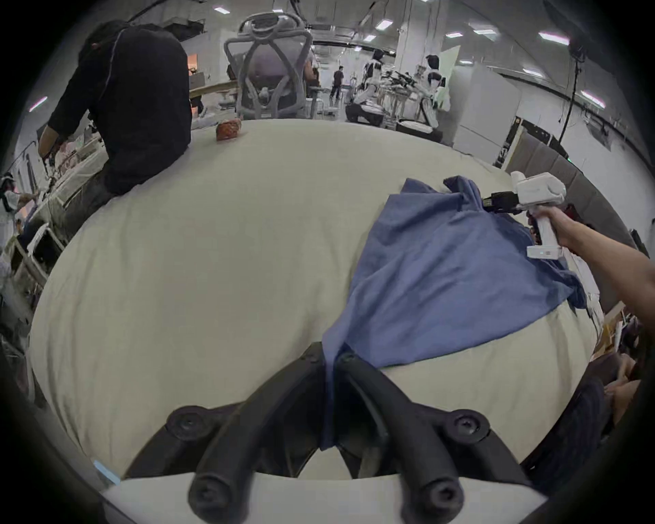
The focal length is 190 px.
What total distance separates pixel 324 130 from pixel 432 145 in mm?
531

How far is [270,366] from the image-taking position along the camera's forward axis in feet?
0.49

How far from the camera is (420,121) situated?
7.026ft

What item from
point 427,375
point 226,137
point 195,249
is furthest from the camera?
point 226,137

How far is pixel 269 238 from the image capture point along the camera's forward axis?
24.0cm

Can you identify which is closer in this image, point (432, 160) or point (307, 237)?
point (307, 237)

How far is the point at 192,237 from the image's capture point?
0.23 metres

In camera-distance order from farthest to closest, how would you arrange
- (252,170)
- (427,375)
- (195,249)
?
(252,170) > (195,249) > (427,375)

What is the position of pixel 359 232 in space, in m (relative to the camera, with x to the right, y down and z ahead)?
(0.043, -0.041, 0.260)

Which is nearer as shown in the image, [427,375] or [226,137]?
[427,375]

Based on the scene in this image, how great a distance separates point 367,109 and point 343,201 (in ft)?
10.59

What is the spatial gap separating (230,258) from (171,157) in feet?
1.65

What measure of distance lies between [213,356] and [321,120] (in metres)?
0.95

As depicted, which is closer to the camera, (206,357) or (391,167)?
(206,357)

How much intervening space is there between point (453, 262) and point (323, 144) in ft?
1.52

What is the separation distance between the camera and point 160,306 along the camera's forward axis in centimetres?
16.5

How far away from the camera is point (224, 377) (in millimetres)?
136

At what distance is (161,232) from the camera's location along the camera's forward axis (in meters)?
0.23

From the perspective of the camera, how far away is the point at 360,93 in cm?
231.0

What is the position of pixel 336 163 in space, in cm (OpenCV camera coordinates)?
(2.0, -22.7, 40.6)

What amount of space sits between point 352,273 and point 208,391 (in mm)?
190

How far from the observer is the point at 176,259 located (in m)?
0.21

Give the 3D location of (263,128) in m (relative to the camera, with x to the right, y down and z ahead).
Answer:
(-0.246, -0.512, 0.601)
